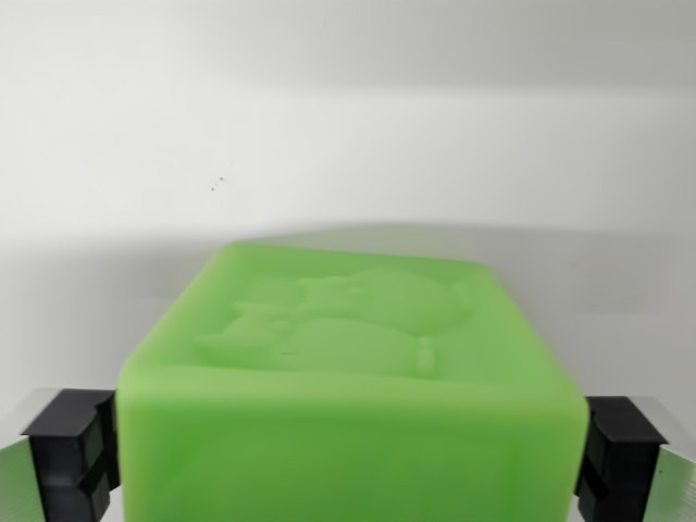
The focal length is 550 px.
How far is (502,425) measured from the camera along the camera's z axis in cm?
6.6

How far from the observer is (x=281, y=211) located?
0.109 m

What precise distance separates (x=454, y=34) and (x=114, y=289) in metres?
0.083

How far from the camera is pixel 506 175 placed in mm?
107

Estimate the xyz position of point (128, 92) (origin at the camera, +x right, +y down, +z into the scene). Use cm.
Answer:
(-4.3, -3.2, 10.4)

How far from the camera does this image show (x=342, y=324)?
8.1 cm

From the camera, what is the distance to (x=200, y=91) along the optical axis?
10.3cm

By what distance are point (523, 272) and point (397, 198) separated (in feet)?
0.098

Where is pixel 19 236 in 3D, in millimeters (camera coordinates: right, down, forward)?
(-68, -5, 111)

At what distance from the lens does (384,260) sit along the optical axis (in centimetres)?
10.9

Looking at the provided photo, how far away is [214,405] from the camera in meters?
0.065

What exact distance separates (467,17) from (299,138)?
0.122ft

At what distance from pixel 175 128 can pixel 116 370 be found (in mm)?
54

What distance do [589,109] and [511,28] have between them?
2.1 centimetres

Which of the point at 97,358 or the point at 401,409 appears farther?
the point at 97,358

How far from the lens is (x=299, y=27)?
100mm

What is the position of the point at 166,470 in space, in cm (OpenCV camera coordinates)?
(-2.3, 2.5, 6.7)

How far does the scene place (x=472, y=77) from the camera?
10.2cm

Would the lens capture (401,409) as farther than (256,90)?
No
